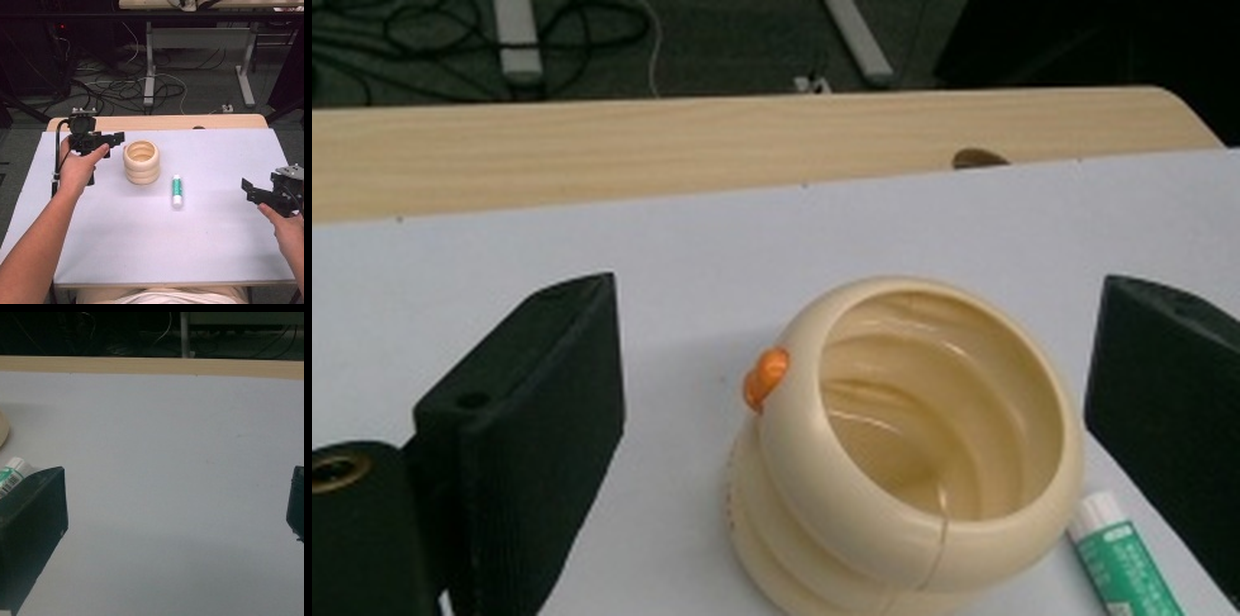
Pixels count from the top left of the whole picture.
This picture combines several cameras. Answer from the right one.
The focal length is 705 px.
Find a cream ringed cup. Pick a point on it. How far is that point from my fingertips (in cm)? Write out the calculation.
Where the fingertips would meet: pixel (876, 355), depth ≈ 11.2 cm
Cream ringed cup: pixel (903, 452), depth ≈ 28.4 cm
Ahead = object depth - fingertip depth = 28.4 - 11.2 = 17.2 cm
Right of the fingertips ≈ 2.8 cm
Down from the fingertips ≈ 5.0 cm
Distance = sqrt(ahead^2 + right^2 + down^2) = sqrt(17.2^2 + 2.8^2 + 5.0^2) = 18.1 cm
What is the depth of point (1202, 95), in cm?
109.6
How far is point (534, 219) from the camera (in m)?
0.329
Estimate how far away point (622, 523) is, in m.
0.259
